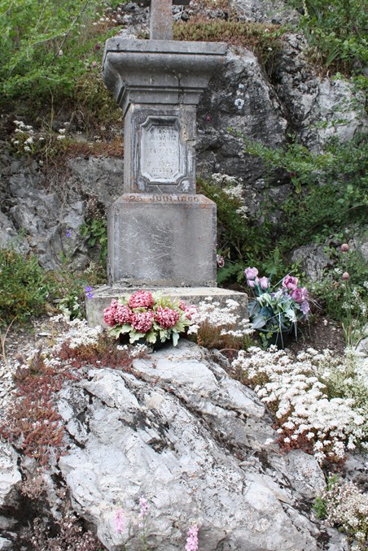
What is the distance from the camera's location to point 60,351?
3.80 metres

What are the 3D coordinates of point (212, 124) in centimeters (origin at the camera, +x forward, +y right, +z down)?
(628, 30, -159)

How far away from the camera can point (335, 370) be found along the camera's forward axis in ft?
12.4

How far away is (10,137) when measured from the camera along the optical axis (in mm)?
5948

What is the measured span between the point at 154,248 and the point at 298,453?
2031 millimetres

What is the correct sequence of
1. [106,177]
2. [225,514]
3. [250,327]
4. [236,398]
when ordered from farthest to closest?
[106,177] → [250,327] → [236,398] → [225,514]

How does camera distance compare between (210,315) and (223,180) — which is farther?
(223,180)

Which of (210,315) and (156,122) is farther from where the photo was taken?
(156,122)

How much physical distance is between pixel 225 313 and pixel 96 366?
96 cm

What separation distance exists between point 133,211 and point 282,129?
241cm

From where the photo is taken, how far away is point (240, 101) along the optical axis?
6.26 m

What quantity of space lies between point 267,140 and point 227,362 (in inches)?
123

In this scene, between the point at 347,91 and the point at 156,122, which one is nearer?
the point at 156,122

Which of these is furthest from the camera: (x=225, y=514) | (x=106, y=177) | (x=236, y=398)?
(x=106, y=177)

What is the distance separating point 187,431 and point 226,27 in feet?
16.5

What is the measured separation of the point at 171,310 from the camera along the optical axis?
3.97 metres

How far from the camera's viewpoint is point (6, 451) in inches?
123

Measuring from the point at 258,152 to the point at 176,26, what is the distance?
2215 mm

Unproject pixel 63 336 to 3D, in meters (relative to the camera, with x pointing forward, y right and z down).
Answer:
(3.97, -0.79, 0.40)

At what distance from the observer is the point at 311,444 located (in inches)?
131

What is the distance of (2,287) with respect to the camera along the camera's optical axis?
4.67 meters

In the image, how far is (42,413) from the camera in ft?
10.8

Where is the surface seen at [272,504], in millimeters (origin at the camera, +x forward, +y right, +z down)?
(2904, 411, 1067)
